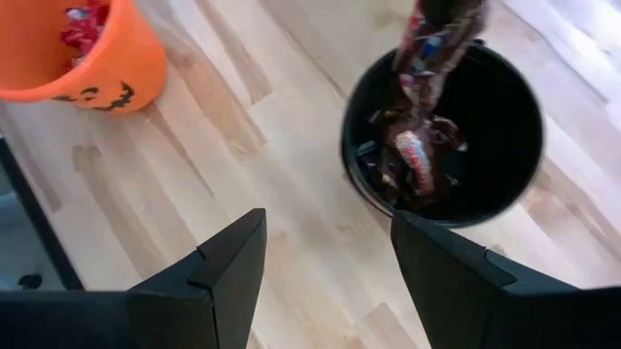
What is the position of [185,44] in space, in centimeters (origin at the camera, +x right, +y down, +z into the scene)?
(-15.9, -16.5, 39.7)

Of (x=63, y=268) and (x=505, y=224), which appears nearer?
(x=505, y=224)

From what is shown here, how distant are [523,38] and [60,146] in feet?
1.879

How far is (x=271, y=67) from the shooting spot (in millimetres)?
381

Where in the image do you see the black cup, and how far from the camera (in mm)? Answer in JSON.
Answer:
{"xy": [448, 175], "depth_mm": 319}

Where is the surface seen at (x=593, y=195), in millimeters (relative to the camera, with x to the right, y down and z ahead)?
(292, 22, 325)

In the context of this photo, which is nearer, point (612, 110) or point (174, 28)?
point (612, 110)

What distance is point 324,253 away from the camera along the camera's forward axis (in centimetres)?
34.5

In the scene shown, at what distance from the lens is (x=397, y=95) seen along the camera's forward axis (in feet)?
1.002

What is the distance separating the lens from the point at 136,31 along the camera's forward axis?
29.5 cm

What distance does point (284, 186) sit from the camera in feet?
1.179

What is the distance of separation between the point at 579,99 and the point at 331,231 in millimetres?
304

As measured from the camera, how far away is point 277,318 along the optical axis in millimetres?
340

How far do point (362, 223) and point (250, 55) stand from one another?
0.241m

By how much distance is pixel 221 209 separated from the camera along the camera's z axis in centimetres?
36.3

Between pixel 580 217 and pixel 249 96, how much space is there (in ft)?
1.252

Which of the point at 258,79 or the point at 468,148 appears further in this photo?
the point at 258,79

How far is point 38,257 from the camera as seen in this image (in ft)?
4.097
